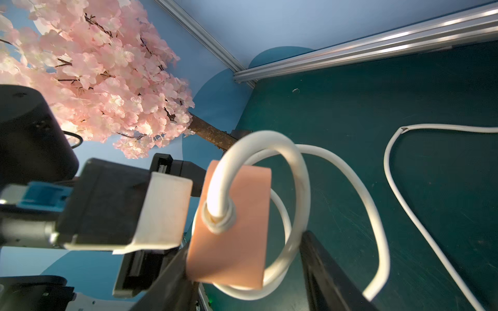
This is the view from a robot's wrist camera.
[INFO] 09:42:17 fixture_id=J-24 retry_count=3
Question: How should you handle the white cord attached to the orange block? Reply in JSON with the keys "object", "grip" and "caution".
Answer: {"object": "white cord", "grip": "gentle but secure", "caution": "avoid sharp bends and do not yank it where it meets the block"}

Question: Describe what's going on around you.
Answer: An orange block with a looped white cord is held up in front of dark gripper fingers, over a dark green surface. Black and white mechanical parts reach in from the left, and a tree with pink blossoms stands behind them against a blue backdrop. Another stretch of white cord lies on the right, and a metal rail runs along the top.

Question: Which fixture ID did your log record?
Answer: J-24

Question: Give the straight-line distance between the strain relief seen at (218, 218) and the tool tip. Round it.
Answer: 4 cm

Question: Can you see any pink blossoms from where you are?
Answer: Yes, at the upper left.

